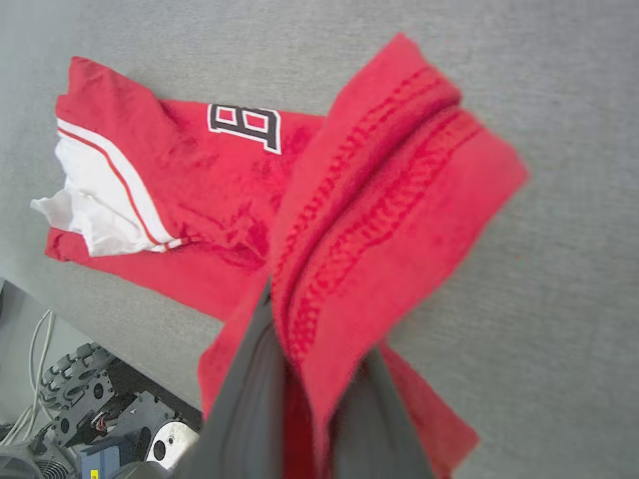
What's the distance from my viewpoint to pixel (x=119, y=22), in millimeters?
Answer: 322
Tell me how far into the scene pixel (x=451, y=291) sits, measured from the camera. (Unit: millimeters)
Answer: 168
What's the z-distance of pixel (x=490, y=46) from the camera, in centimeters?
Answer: 17.7
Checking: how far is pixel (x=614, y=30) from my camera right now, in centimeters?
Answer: 15.8
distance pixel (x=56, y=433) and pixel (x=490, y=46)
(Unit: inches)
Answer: 30.0
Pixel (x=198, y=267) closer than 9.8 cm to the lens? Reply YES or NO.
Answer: NO.
